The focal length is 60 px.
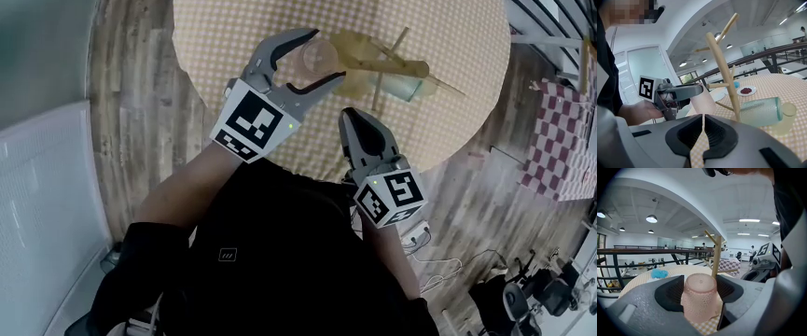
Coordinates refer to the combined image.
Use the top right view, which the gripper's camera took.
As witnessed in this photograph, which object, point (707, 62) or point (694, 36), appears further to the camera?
point (707, 62)

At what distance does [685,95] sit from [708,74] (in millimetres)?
1076

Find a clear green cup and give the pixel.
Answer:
(761,112)

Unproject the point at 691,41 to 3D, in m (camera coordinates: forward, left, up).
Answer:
(3.517, 0.763, 2.978)

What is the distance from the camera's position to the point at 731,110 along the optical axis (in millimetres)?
162

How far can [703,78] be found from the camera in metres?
1.299

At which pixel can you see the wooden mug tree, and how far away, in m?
(723, 72), 0.123 m

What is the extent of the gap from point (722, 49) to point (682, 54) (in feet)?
13.755

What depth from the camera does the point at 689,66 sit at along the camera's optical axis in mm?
5672

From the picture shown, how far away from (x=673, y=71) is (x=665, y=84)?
1.595 metres

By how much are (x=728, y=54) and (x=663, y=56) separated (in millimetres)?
6273

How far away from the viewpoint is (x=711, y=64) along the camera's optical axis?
282.46 inches

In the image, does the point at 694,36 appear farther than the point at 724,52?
No

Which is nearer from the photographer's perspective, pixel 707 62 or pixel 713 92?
pixel 713 92

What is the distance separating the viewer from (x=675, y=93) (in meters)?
0.139

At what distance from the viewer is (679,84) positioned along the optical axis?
162.3cm

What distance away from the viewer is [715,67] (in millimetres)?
6996

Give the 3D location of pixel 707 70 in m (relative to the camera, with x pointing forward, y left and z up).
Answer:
(7.771, -0.671, 1.863)

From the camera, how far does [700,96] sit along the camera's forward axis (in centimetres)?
17.5
